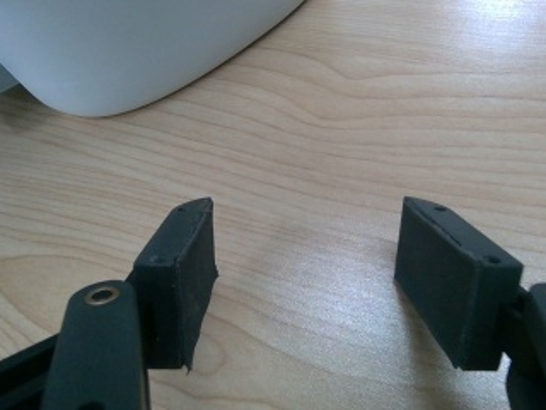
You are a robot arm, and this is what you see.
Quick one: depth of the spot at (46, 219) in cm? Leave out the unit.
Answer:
14
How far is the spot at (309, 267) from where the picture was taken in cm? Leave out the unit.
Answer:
11
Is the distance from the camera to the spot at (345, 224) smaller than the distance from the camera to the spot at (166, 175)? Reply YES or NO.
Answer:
YES.
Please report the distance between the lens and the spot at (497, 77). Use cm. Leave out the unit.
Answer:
14
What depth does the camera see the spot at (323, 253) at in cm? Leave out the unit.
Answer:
12
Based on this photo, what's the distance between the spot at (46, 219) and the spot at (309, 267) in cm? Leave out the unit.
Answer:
10
